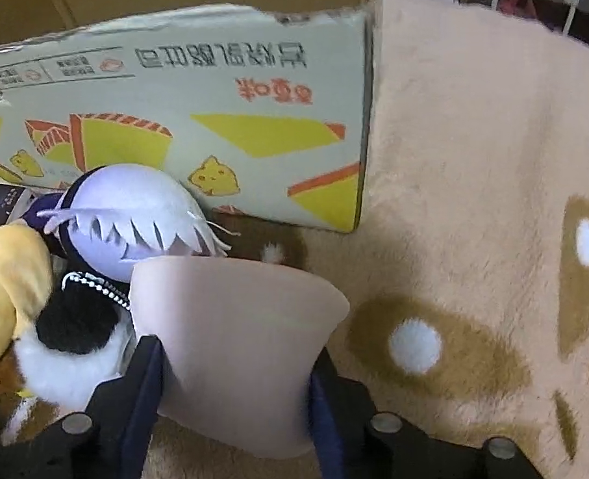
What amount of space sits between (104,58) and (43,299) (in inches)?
3.90

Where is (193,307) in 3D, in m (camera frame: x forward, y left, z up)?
(0.106, 0.027, -0.019)

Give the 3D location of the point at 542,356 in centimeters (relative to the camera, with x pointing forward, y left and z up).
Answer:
(16.0, -12.2, -5.4)

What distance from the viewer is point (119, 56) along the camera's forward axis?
0.381 ft

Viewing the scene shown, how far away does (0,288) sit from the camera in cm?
13.0

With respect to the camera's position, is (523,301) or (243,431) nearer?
(243,431)

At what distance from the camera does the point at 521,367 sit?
0.523 feet

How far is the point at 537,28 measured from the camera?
0.28 metres

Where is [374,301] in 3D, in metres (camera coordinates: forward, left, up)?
(0.181, -0.037, -0.028)

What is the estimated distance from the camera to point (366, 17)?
95 mm

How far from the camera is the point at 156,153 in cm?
16.4

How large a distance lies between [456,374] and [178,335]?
0.410ft

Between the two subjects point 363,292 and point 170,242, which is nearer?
point 170,242

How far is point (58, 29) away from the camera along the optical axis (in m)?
0.24

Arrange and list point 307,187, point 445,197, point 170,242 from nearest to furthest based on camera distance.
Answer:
point 170,242, point 307,187, point 445,197

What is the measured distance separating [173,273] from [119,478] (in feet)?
0.19

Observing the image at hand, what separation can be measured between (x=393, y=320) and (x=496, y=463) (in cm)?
11.1

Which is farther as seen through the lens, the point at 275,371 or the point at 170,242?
the point at 170,242

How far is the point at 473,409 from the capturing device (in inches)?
6.08

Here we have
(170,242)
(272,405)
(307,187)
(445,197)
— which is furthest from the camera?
(445,197)

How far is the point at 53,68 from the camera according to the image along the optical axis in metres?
0.12

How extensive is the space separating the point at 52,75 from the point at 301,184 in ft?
0.37

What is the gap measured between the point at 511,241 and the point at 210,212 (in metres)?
0.16
